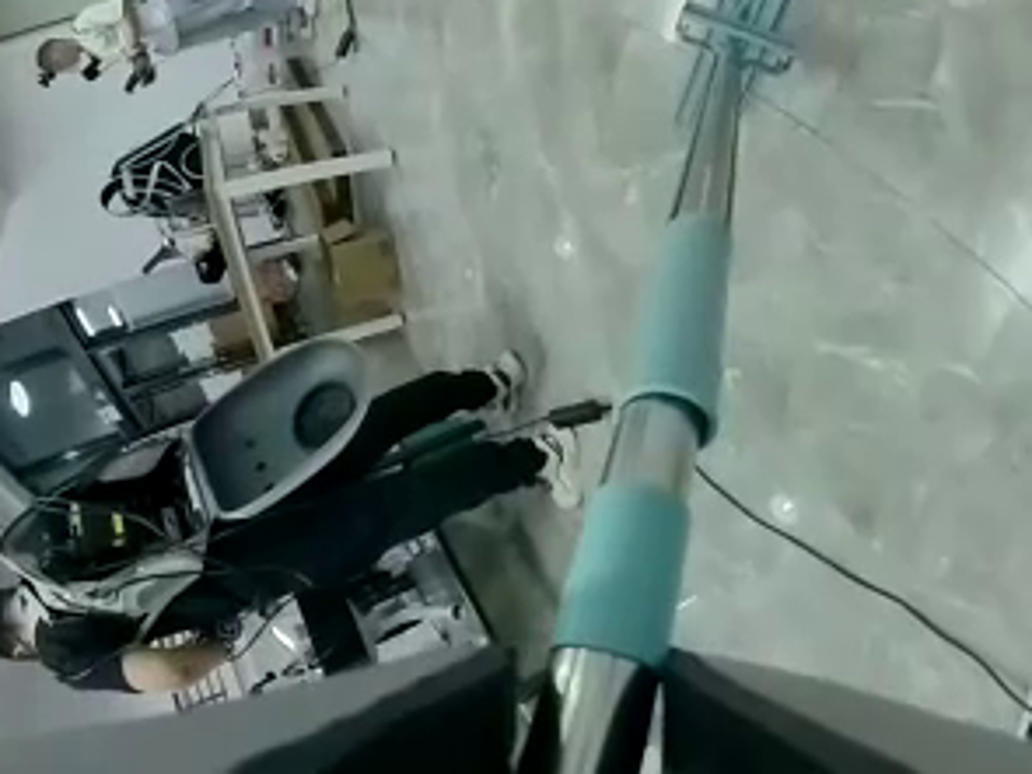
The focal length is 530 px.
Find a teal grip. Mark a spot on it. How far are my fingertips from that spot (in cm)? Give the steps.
Where the fingertips would meet: pixel (553, 639), depth ≈ 10.7 cm
Teal grip: pixel (620, 604), depth ≈ 10.7 cm
Forward = object depth − fingertip depth = 10.7 − 10.7 = 0.0 cm
Right of the fingertips ≈ 1.4 cm
Down from the fingertips ≈ -0.8 cm
Total distance = √(forward² + right² + down²) = √(0.0² + 1.4² + (-0.8)²) = 1.6 cm
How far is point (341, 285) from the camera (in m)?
2.376
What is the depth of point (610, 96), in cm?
86.4
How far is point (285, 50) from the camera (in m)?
3.284
